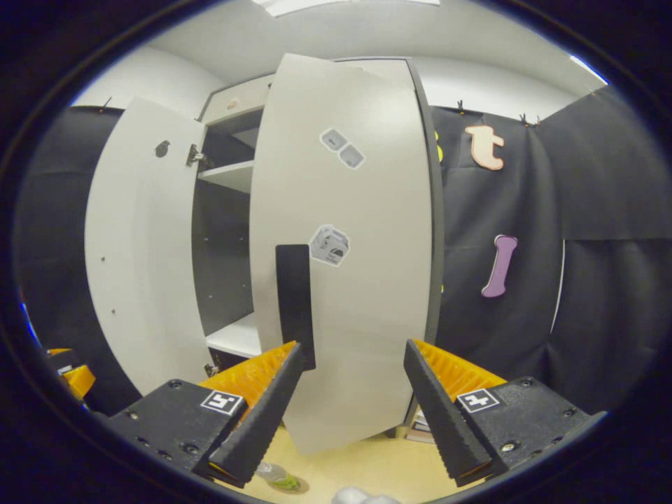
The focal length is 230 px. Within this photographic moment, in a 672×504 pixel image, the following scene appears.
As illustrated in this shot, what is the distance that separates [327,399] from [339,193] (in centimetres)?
41.9

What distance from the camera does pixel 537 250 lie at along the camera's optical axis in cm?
67.3

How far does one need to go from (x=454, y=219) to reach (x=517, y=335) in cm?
69.6

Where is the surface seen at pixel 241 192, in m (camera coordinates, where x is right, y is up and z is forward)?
(-0.282, 0.201, 0.602)

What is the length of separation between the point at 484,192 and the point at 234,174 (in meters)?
0.901

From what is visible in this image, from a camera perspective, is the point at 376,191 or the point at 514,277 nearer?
the point at 376,191

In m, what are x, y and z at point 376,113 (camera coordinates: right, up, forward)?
(0.064, 0.264, 0.304)

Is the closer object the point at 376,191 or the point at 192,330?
the point at 376,191

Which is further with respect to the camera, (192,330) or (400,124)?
(192,330)

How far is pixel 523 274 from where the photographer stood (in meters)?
0.706

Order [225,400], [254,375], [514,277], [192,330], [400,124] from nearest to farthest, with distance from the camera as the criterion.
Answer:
1. [225,400]
2. [254,375]
3. [400,124]
4. [192,330]
5. [514,277]

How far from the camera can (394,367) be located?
32.6 cm

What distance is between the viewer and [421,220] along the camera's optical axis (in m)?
0.306

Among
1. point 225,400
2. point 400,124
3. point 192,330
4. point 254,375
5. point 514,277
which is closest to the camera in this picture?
point 225,400

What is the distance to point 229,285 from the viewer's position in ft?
1.833

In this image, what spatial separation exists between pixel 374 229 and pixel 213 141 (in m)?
0.479

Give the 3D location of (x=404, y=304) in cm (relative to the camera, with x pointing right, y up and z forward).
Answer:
(10.3, -8.8, 31.6)

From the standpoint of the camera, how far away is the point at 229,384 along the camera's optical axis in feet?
0.278

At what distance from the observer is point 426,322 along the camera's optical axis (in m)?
0.319

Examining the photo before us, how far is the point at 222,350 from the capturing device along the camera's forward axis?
0.424 meters

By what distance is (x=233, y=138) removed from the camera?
51.4 centimetres

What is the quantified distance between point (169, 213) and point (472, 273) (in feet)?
3.281

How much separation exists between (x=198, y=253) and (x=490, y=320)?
3.551 feet
